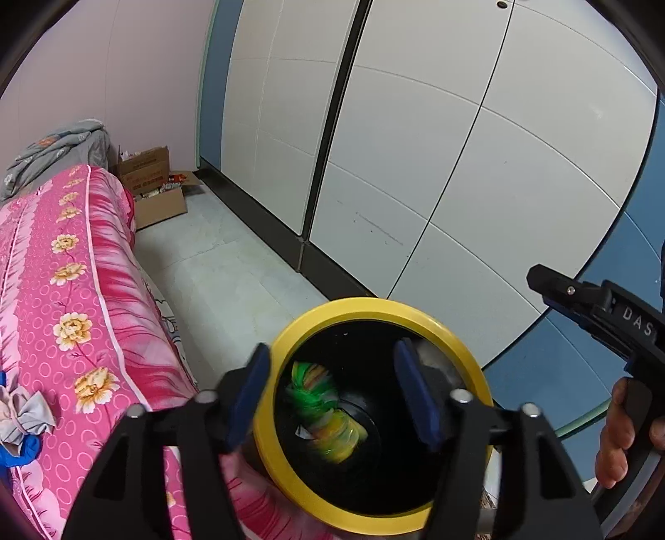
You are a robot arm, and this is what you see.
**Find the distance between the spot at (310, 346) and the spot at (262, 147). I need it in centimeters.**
~90.6 centimeters

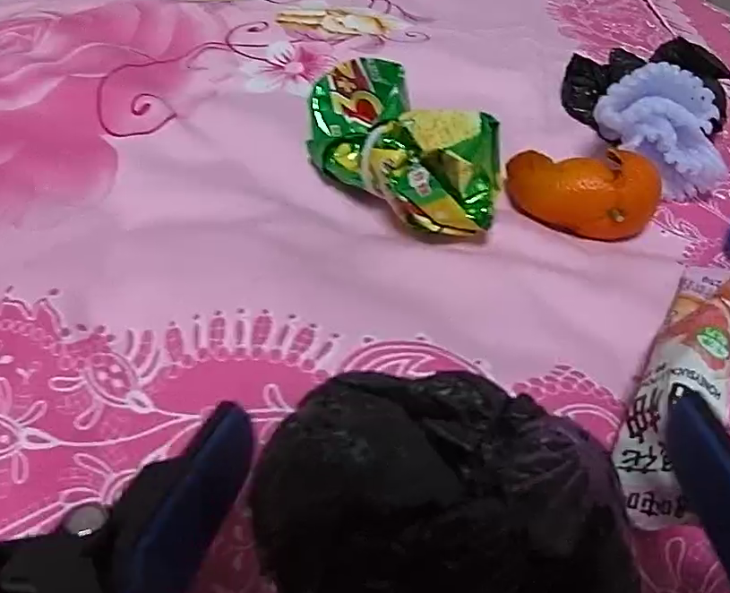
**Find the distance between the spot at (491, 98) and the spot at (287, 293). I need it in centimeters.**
~19.3 centimeters

